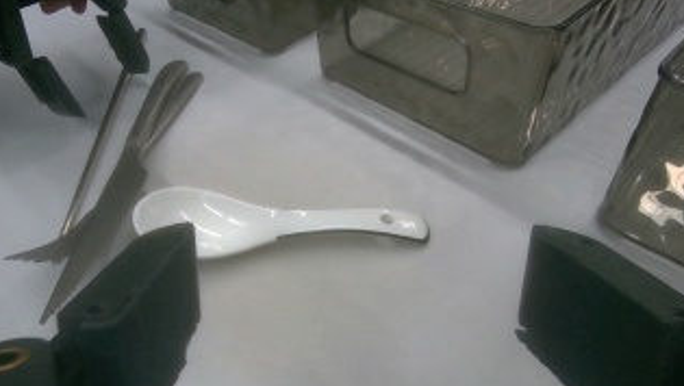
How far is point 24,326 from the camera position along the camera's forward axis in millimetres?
201

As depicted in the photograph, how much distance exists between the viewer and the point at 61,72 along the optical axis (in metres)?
0.358

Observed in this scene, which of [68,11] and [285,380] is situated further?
[68,11]

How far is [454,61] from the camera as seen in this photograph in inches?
10.48

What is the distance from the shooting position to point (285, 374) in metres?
0.180

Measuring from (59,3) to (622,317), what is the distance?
1.158ft

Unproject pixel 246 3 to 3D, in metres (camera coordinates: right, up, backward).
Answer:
(-0.067, 0.132, -0.333)

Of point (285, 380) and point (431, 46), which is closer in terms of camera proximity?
point (285, 380)

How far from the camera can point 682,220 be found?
190 mm

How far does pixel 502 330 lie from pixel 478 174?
0.293ft

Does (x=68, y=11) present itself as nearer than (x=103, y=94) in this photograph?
No

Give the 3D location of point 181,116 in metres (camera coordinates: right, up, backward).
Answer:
(-0.105, 0.050, -0.305)

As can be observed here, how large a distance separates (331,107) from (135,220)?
0.142m

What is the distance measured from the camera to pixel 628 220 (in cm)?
20.7

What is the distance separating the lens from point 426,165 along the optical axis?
0.847 feet

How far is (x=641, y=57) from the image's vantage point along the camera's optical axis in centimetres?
30.8

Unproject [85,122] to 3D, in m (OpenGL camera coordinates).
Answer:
(-0.172, 0.048, -0.309)

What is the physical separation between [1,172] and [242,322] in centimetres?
19.9

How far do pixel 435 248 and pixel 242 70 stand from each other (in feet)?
0.658

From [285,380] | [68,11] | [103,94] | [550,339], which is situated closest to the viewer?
[550,339]

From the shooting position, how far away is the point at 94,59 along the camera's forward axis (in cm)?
36.7

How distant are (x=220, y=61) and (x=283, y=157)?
0.410 feet

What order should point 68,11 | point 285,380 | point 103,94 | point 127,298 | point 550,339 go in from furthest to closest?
point 68,11, point 103,94, point 285,380, point 550,339, point 127,298
